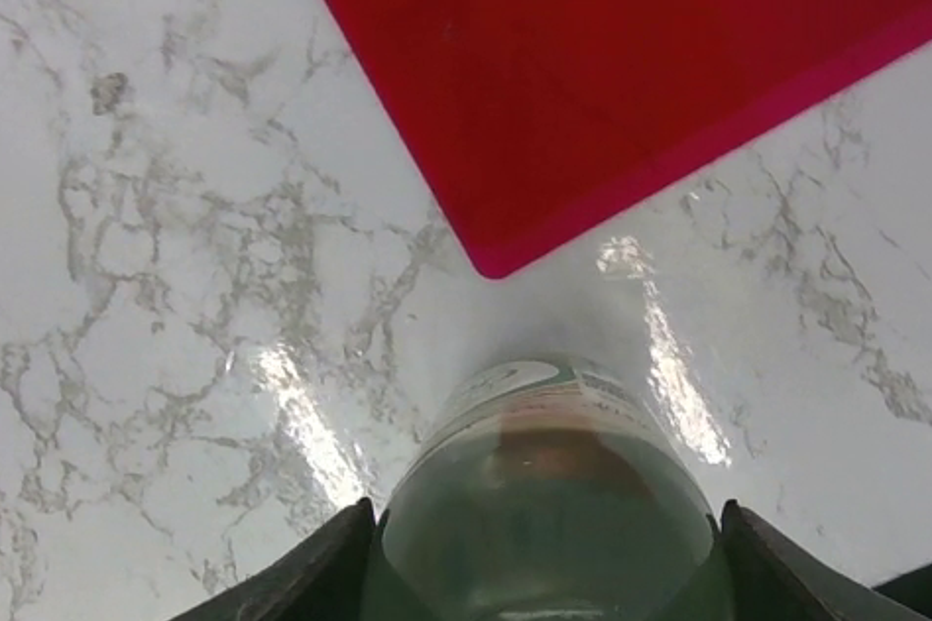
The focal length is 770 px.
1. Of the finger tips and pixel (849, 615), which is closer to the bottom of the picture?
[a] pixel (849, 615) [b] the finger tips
a
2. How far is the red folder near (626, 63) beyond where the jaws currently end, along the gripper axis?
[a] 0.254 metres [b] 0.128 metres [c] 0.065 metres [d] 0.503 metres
b
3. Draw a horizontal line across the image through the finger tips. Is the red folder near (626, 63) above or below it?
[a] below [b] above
b
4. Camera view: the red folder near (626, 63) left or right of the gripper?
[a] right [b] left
a
